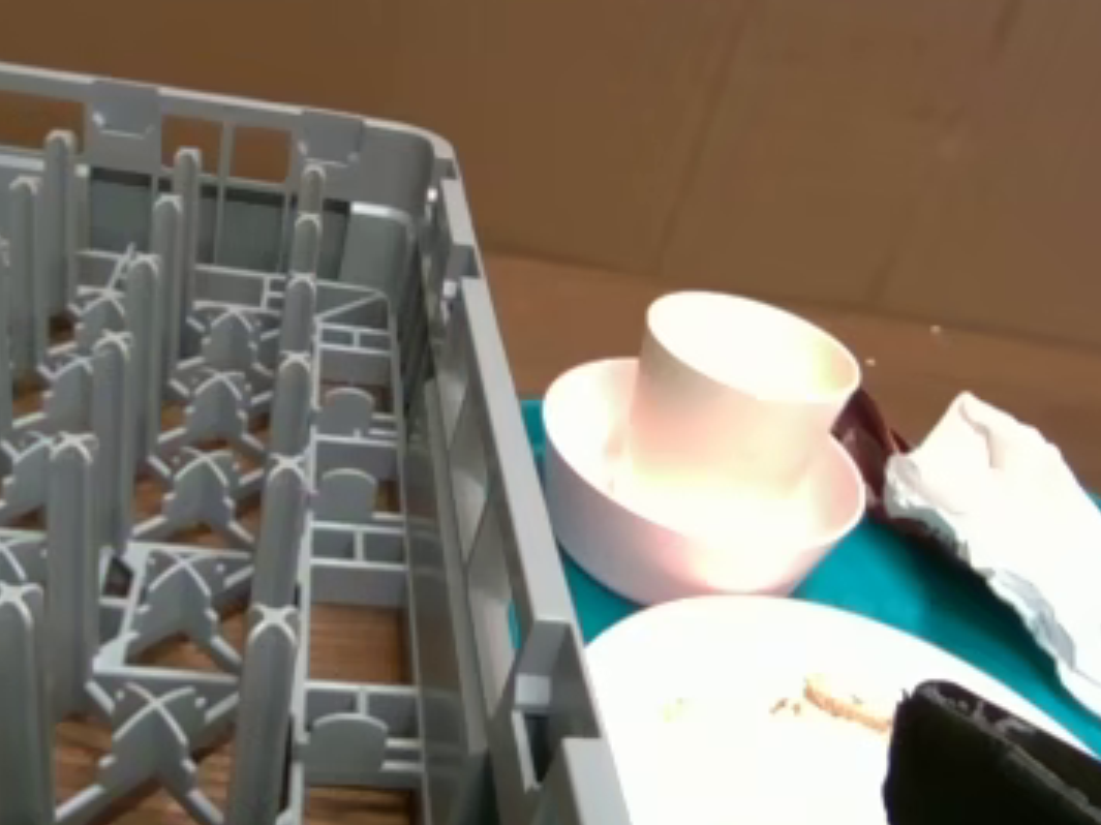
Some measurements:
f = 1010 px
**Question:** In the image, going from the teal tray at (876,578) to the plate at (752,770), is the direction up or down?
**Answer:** Down.

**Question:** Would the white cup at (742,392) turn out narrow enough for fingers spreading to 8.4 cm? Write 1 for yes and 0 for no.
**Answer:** 1

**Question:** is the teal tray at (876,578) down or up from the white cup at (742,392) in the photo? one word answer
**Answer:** Down.

